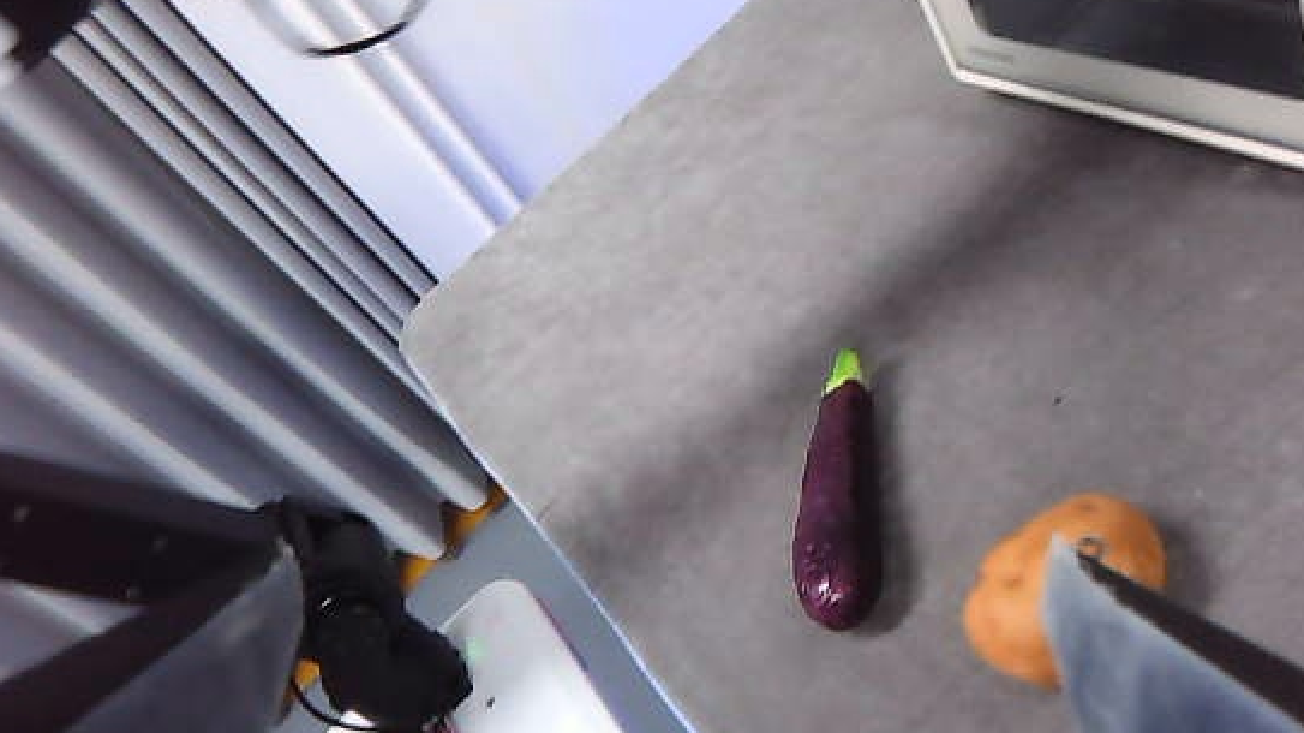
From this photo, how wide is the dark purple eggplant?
4.0cm.
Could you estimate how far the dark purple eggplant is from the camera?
53.4cm.
